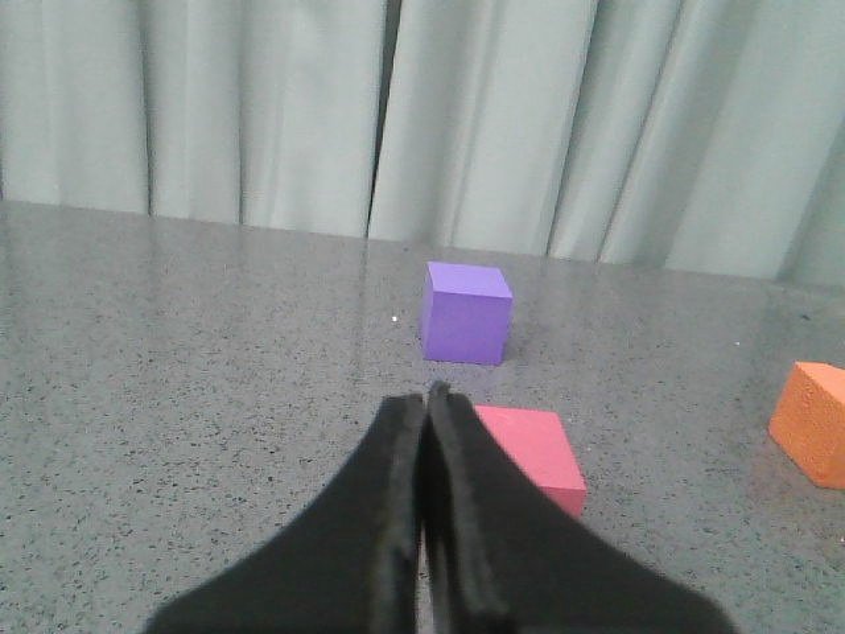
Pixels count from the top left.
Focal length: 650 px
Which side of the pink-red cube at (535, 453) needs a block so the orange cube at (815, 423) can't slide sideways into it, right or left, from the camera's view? right
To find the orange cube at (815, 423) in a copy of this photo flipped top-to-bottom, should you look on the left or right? right
